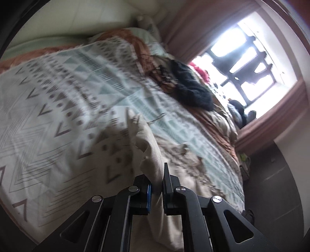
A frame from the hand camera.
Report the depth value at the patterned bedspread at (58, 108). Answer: About 22.4 centimeters
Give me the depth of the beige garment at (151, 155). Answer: About 10.2 centimeters
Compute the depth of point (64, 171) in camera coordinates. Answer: About 17.1 centimeters
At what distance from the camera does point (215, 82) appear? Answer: About 182.4 centimeters
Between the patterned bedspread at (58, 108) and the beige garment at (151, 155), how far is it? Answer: About 28.7 centimeters
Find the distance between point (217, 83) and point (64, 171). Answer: About 240.1 centimeters
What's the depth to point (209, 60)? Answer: About 184.4 centimeters
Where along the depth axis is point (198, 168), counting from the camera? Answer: About 47.5 centimeters
